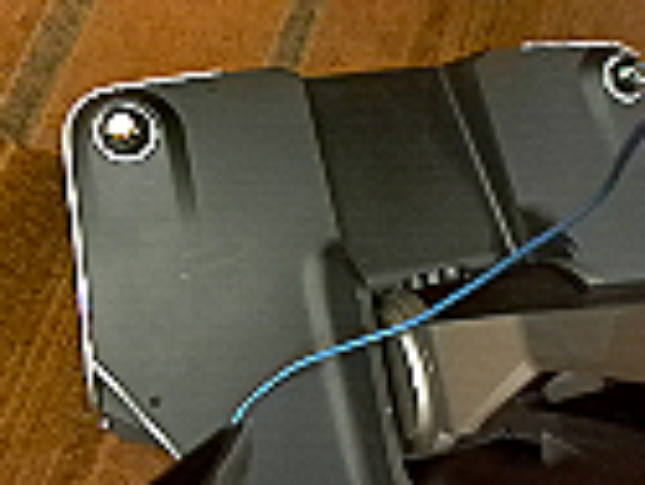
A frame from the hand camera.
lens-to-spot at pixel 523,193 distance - 48.4 cm
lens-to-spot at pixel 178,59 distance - 71.9 cm
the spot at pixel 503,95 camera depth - 50.5 cm
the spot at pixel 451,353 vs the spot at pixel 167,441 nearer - the spot at pixel 451,353
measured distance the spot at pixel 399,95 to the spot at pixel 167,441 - 41.4 cm
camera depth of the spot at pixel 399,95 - 52.3 cm
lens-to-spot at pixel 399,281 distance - 46.0 cm
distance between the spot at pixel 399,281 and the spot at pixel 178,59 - 51.0 cm
